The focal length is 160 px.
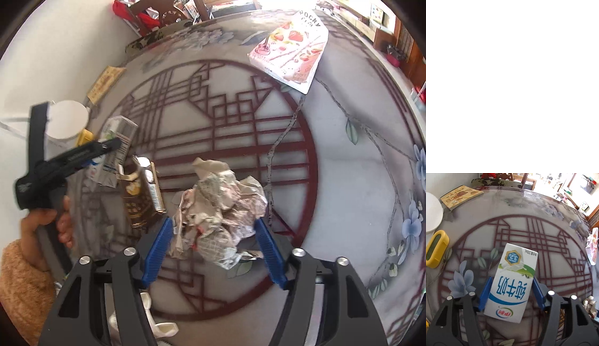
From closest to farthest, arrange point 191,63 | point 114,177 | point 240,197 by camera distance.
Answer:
point 240,197 < point 114,177 < point 191,63

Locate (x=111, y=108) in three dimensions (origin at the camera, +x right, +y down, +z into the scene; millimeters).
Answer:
(-249, -174, 319)

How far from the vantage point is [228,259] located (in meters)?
0.120

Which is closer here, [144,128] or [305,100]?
[305,100]

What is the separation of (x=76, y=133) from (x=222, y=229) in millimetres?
461

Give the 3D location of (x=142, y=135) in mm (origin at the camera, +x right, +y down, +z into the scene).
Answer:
(-113, -69, 238)

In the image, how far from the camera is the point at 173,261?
16.8 cm

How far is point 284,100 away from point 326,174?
10.0cm

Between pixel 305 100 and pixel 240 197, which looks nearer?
pixel 240 197

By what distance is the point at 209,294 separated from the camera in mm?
144

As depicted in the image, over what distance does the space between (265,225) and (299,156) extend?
87 millimetres

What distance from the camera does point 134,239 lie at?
0.195m

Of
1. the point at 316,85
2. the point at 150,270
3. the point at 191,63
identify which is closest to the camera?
the point at 150,270

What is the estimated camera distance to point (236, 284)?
0.138m

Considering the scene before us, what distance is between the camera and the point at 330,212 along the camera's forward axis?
12.4 centimetres

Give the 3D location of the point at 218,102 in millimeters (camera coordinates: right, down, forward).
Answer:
(8, -102, 200)

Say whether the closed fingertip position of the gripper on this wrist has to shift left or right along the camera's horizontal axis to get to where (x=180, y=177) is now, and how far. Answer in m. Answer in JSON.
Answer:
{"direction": "left", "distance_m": 0.040}

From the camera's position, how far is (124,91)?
1.051 ft

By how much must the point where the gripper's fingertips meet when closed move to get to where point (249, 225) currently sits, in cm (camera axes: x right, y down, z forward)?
(2.7, -0.1, -0.8)

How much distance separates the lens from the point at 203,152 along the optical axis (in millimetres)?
188

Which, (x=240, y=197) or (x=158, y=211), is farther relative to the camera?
(x=158, y=211)

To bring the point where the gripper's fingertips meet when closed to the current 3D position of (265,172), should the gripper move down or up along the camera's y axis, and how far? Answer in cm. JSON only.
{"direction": "up", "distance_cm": 4.4}

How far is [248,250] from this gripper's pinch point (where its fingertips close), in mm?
44

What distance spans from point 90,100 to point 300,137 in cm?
65.1

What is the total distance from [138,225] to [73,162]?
4.32 inches

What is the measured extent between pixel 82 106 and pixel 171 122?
39.6 centimetres

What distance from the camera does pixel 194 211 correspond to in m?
0.126
